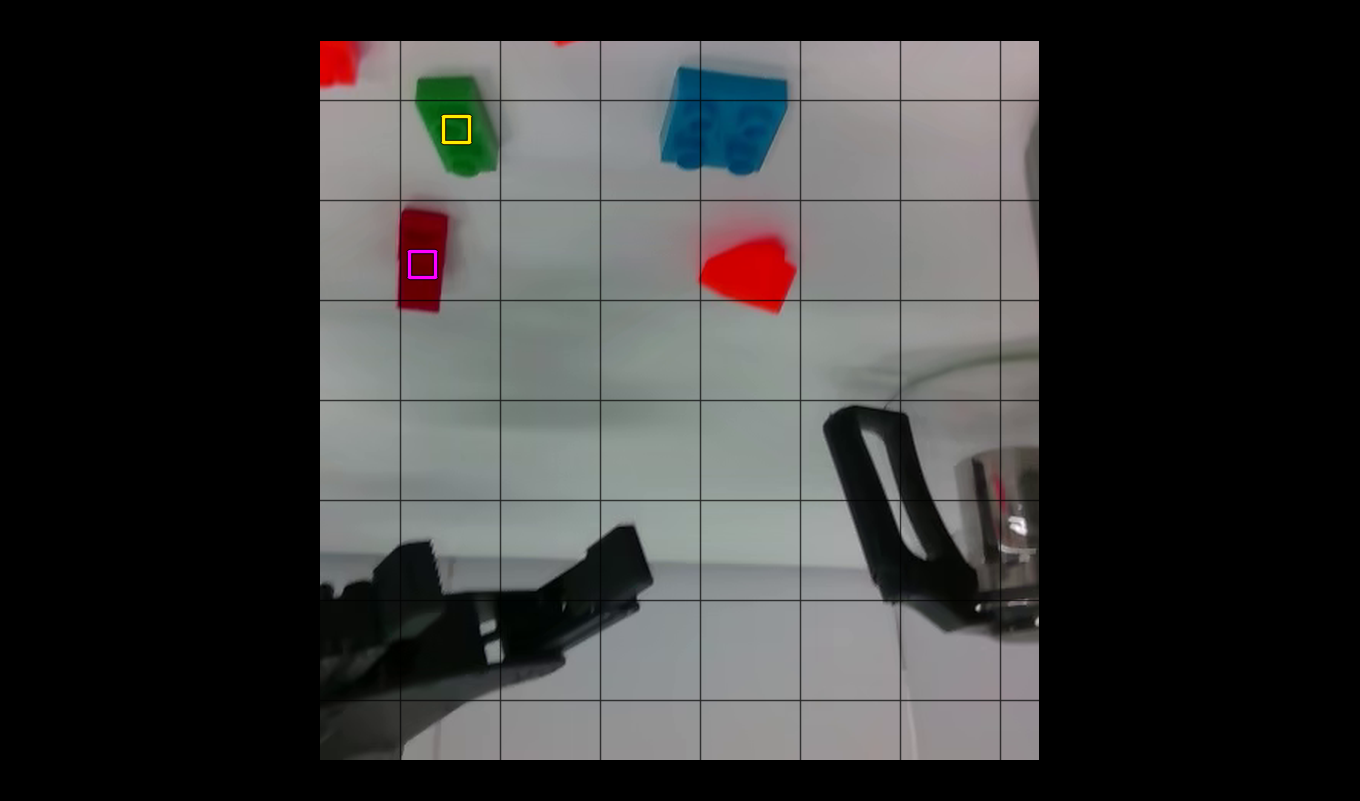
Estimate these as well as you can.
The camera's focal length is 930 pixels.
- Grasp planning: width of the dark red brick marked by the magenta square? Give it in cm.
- Around 1.6 cm
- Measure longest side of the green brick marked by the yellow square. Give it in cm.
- Around 3.1 cm
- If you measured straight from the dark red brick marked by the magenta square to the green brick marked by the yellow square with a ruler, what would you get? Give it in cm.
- Around 7.6 cm
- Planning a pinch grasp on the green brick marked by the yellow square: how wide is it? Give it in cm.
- Around 1.9 cm
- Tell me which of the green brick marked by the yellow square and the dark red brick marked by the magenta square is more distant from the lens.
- The dark red brick
